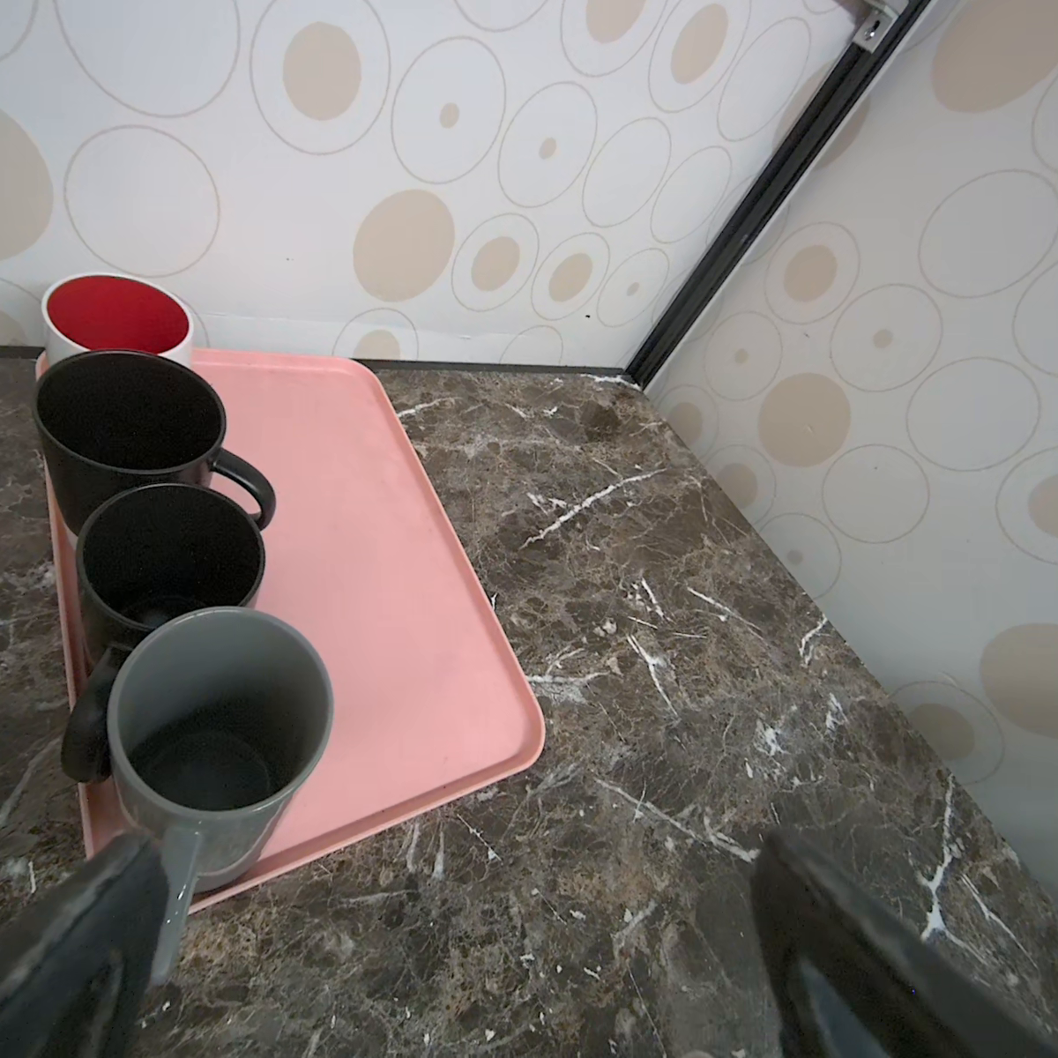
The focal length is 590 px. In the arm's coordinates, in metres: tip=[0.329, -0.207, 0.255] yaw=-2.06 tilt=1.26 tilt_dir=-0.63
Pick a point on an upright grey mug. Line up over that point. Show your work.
Upright grey mug: pixel (216, 733)
Going straight down, the gripper lands at: (224, 1045)
Gap right in the picture ≈ -0.036 m
Gap up in the picture ≈ 0.121 m
Picture right, in the arm's axes = (cos(yaw), sin(yaw)) = (cos(-2.06), sin(-2.06)) = (-0.470, -0.883)
Picture up, in the arm's axes = (-sin(yaw), cos(yaw)) = (0.883, -0.470)
Move = gap right × picture right + gap up × picture up = -0.036 × (-0.470, -0.883) + 0.121 × (0.883, -0.470) = (0.124, -0.025) m
Target = tip + move = (0.329, -0.207) + (0.124, -0.025) = (0.453, -0.232) m
Distance to move = √(0.124² + (-0.025)²) = 0.126 m
Already lined up (within 0.02 m)? 0.126 ≥ 0.02, so no
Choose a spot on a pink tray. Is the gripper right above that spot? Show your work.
Pink tray: pixel (376, 567)
Going straight down, the gripper lands at: (224, 1045)
Gap right in the picture ≈ 0.044 m
Gap up in the picture ≈ 0.258 m
Picture right, in the arm's axes = (cos(yaw), sin(yaw)) = (cos(-2.06), sin(-2.06)) = (-0.470, -0.883)
Picture up, in the arm's axes = (-sin(yaw), cos(yaw)) = (0.883, -0.470)
Move = gap right × picture right + gap up × picture up = 0.044 × (-0.470, -0.883) + 0.258 × (0.883, -0.470) = (0.207, -0.160) m
Target = tip + move = (0.329, -0.207) + (0.207, -0.160) = (0.536, -0.367) m
Distance to move = √(0.207² + (-0.160)²) = 0.262 m
Lined up (within 0.02 m)? 0.262 ≥ 0.02, so no
